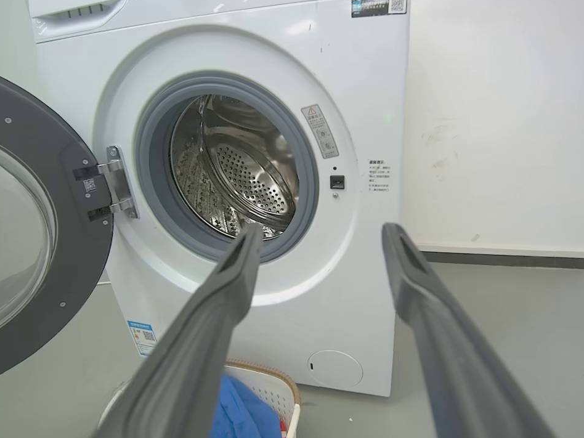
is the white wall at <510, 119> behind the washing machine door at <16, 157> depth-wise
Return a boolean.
True
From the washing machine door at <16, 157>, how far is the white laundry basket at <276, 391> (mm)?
Approximately 560mm.
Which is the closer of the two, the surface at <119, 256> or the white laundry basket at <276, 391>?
The nearer one is the white laundry basket at <276, 391>.
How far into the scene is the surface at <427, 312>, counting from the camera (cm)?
I'd say 7.7cm.
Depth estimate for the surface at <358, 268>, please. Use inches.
I'd say 19.9in.
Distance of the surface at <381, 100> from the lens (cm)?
Its depth is about 39.2cm.
